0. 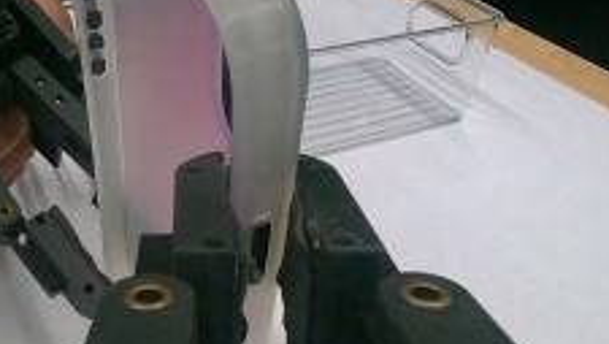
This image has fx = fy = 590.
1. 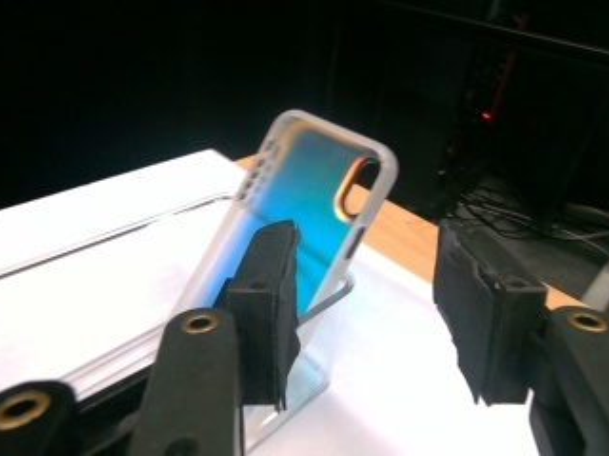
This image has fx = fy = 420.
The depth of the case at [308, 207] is 8.0 in.
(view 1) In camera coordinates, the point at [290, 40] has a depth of 47.1 in.
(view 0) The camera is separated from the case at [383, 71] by 17.8 in.
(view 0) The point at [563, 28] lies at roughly 63.6 in from the camera.
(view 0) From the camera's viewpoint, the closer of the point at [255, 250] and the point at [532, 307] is the point at [255, 250].
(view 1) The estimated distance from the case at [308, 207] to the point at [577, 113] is 57.4 in.
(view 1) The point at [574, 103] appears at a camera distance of 51.6 in.
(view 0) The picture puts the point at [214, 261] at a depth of 2.9 in.
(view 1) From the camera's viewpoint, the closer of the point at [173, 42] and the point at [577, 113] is the point at [173, 42].
